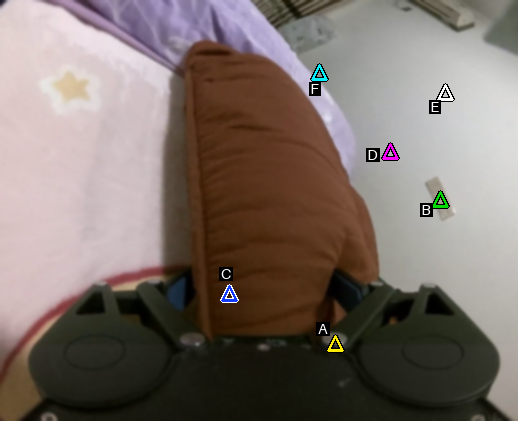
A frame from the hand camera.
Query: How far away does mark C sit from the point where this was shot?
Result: Maybe 12 centimeters.
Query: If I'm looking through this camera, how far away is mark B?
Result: It's about 113 centimeters away.
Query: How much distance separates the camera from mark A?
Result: I'd say 6 centimeters.
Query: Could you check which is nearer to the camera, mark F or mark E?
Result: Mark E.
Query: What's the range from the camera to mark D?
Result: It's 135 centimeters away.
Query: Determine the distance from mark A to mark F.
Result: Somewhere around 219 centimeters.
